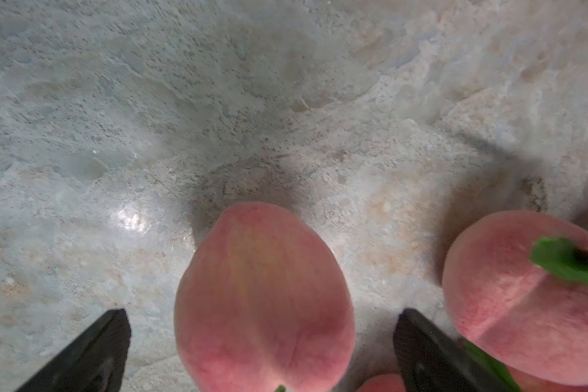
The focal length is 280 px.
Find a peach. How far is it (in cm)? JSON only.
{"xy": [262, 307], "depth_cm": 9.2}
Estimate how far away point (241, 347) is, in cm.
8.9
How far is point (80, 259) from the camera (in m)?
0.147
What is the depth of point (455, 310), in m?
0.151
